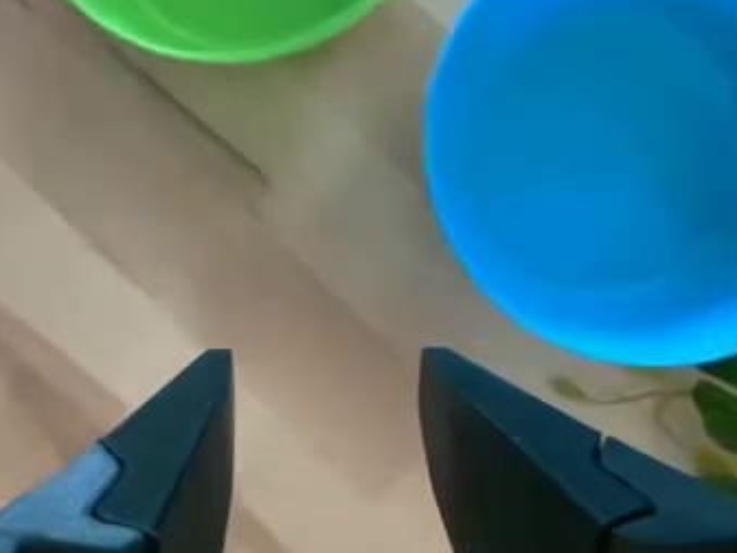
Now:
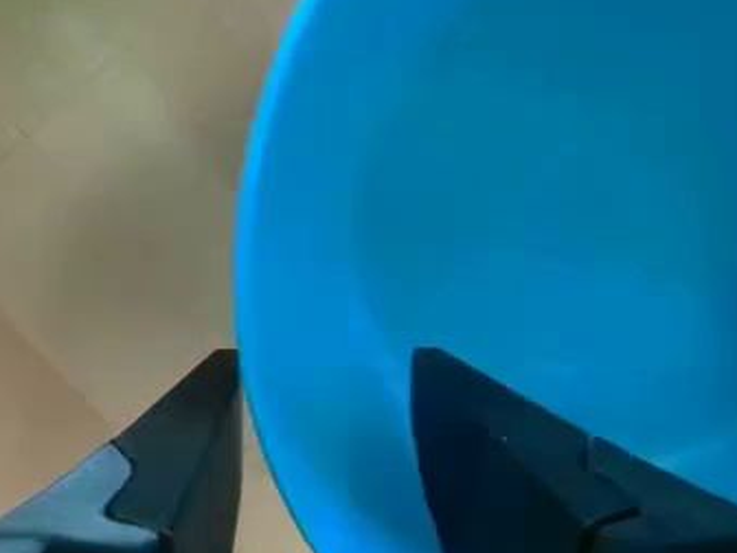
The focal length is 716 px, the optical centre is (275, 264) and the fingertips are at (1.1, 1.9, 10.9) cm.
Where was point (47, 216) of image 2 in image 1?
[311, 202]
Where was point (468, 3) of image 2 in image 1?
[513, 68]
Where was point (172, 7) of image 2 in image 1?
[365, 94]
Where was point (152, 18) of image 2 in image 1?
[356, 100]
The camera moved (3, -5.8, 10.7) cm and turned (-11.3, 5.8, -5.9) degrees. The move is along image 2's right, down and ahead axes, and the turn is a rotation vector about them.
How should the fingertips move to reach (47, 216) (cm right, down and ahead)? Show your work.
Match in image 1: (311, 202)
Lens distortion: small
With the camera's turn undone = (311, 202) rotated by (11.3, -5.8, 5.9) degrees = (252, 56)
Parallax in x = 252 - 47 = 205 px
Pixels from centre = 252 - 275 = -23 px
Depth = (focal length * move right - pixels from centre * move ahead) / parallax = (716 * 3 - (-23) * 10.7) / 205 = (2148 - (-246.1)) / 205 = 2394.1 / 205 = 11.7 cm
Right of the camera = (x - centre x) * depth / focal length = (47 - 275) * 11.7 / 716 = -3.7 cm
Down from the camera = (y - centre y) * depth / focal length = (216 - 264) * 11.7 / 716 = -0.8 cm
From the fingertips = (right, down, depth) - fingertips = (-3.7, -0.8, 11.7) - (1.1, 1.9, 10.9) = (-4.8, -2.7, 0.8) cm
Between the fingers? no
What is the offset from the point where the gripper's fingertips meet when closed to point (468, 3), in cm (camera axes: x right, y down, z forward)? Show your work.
Match in image 1: (513, 68)
Lens distortion: small
With the camera's turn undone = (513, 68) rotated by (11.3, -5.8, 5.9) degrees = (476, -62)
Parallax in y = -62 - 3 = -65 px
Pixels from centre = -62 - 264 = -326 px
Depth = (focal length * move down - pixels from centre * move ahead) / parallax = (716 * (-5.8) - (-326) * 10.7) / (-65) = (-4152.8 - (-3488.2)) / (-65) = -664.6 / (-65) = 10.2 cm
Right of the camera = (x - centre x) * depth / focal length = (468 - 275) * 10.2 / 716 = 2.7 cm
Down from the camera = (y - centre y) * depth / focal length = (3 - 264) * 10.2 / 716 = -3.7 cm
From the fingertips = (right, down, depth) - fingertips = (2.7, -3.7, 10.2) - (1.1, 1.9, 10.9) = (1.6, -5.6, -0.7) cm
Between the fingers? no
